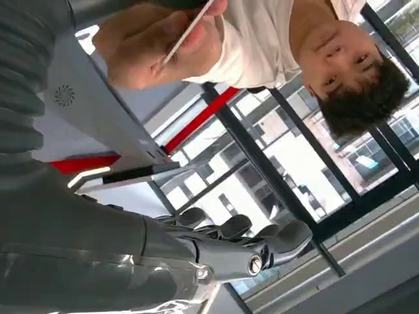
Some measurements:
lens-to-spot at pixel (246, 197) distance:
12 ft.
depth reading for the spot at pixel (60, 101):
4 ft.
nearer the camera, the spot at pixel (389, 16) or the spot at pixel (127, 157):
The spot at pixel (127, 157).
